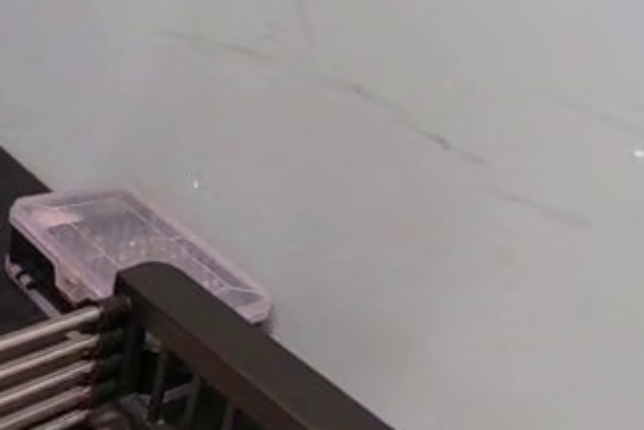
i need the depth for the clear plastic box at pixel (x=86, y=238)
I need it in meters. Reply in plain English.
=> I'd say 0.476 metres.
